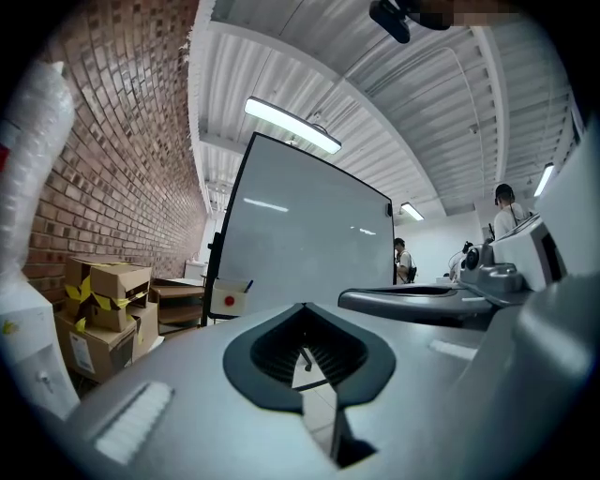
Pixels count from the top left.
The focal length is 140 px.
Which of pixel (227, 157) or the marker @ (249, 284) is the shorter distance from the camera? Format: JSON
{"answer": "marker @ (249, 284)"}
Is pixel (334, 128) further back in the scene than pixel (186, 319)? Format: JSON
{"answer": true}
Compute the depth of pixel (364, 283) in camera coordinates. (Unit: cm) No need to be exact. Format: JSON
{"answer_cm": 84}
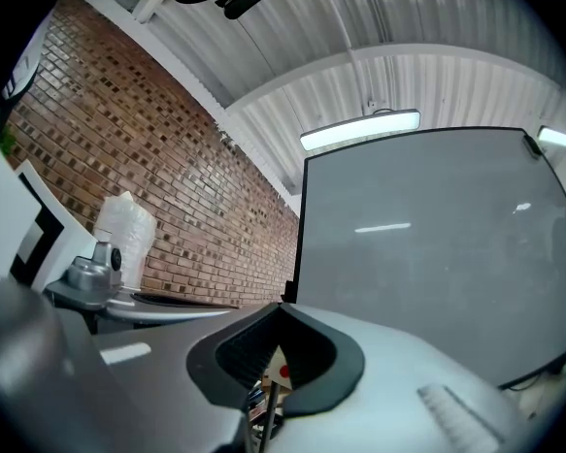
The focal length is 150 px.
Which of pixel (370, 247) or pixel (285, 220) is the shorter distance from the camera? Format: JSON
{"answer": "pixel (370, 247)"}
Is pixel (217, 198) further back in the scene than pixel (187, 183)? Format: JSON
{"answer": true}
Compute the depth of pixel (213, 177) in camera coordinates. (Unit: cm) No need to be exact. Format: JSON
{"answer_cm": 116}
